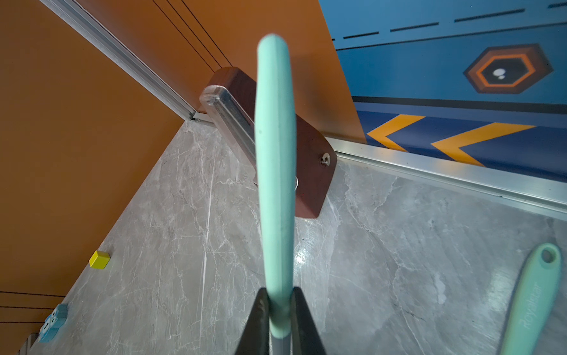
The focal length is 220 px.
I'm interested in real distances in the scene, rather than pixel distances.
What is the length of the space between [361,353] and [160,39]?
0.557 metres

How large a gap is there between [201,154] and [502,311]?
56.2cm

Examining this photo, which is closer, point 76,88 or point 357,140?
point 357,140

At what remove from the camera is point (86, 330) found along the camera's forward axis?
46.5cm

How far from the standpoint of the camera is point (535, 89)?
16.7 cm

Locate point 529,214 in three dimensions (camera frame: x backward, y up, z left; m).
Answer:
(-0.205, -0.032, -0.229)

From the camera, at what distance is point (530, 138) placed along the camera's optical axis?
20.1 centimetres

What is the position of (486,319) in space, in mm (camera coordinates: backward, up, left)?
(-189, -114, -174)

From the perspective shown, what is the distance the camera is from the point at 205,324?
32.5 cm

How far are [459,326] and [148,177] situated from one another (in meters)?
0.736

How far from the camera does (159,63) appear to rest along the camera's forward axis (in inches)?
21.03

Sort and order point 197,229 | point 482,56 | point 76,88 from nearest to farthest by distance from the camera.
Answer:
1. point 482,56
2. point 197,229
3. point 76,88

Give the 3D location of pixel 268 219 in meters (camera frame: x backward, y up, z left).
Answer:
(-0.066, -0.012, 0.005)

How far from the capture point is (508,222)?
210mm

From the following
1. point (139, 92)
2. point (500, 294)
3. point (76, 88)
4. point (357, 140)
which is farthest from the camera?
point (139, 92)

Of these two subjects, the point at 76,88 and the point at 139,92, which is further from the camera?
the point at 139,92

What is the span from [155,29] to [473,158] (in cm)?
53.2

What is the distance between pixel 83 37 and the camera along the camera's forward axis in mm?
519

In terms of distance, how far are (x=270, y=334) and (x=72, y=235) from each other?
0.801 metres

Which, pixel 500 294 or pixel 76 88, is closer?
pixel 500 294

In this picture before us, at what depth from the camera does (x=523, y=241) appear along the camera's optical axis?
199 millimetres

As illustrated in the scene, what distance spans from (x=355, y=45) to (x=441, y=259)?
217 mm

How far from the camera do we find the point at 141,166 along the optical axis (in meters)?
0.683
